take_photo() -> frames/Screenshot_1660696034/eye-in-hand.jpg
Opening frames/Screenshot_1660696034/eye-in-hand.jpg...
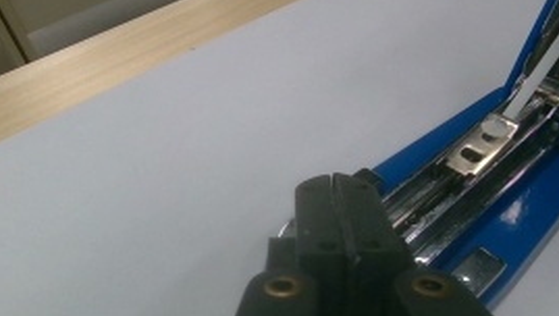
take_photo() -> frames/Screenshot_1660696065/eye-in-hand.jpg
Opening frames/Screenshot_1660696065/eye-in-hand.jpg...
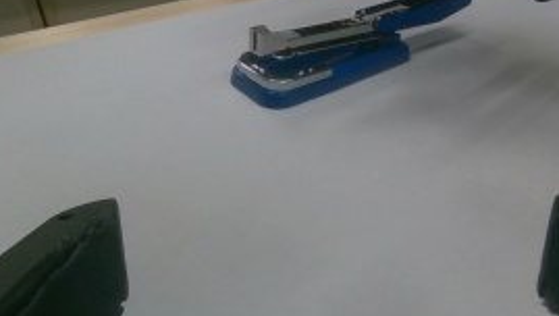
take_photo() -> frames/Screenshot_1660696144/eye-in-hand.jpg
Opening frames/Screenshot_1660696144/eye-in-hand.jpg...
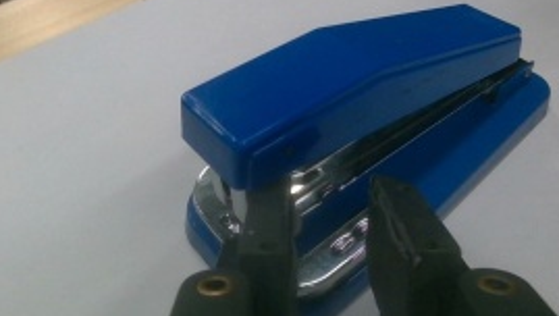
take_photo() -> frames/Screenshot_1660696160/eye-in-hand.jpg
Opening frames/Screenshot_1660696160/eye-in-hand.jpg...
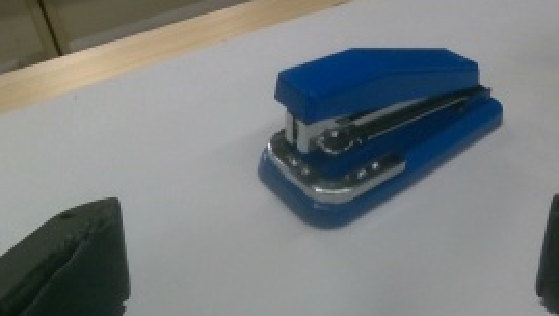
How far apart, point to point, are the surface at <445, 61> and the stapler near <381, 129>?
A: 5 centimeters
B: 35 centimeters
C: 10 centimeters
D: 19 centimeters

A

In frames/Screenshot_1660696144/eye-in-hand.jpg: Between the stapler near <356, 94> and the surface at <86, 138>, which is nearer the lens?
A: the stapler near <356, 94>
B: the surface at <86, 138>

A

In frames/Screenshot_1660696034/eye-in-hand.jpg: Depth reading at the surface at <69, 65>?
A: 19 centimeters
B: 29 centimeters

B

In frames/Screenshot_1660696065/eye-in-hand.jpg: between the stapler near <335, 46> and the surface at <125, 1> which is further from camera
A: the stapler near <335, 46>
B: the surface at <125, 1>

B

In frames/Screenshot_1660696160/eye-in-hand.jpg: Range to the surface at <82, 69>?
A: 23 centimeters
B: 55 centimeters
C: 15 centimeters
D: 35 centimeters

D

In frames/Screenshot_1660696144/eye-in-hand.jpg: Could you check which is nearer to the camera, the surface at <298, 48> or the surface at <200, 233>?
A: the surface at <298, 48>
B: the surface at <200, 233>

A

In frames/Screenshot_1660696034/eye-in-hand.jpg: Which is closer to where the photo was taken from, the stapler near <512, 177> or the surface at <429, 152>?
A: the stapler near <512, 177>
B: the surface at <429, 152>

A

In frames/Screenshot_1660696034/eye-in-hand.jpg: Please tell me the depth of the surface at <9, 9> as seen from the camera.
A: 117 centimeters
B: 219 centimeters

A

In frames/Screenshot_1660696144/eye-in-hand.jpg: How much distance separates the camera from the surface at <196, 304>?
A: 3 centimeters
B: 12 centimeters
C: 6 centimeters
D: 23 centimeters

C

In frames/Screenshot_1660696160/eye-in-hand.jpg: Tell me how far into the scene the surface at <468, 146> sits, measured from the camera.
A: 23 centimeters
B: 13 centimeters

A

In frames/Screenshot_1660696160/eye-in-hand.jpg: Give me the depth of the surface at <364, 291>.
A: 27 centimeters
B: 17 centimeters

B

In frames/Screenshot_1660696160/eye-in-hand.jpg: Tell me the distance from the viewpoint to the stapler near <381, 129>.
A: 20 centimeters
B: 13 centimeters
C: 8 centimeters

A

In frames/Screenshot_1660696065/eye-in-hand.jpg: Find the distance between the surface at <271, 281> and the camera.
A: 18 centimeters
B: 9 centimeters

A

